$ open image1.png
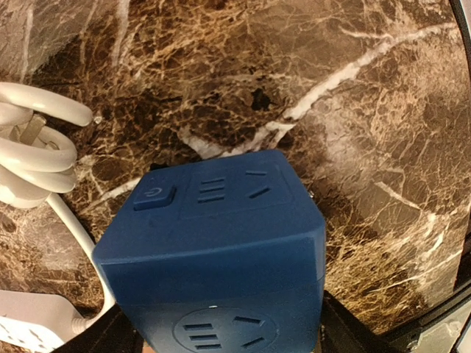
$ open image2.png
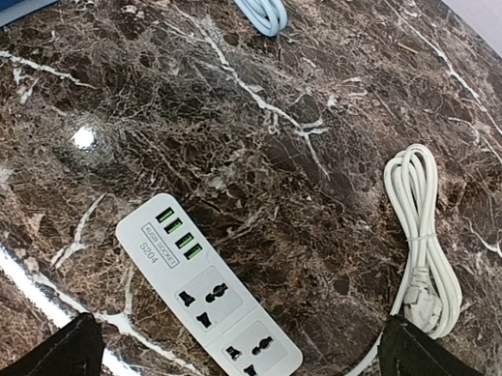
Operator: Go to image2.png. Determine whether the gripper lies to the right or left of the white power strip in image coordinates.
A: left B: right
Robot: B: right
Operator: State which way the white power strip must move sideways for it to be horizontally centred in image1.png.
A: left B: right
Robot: B: right
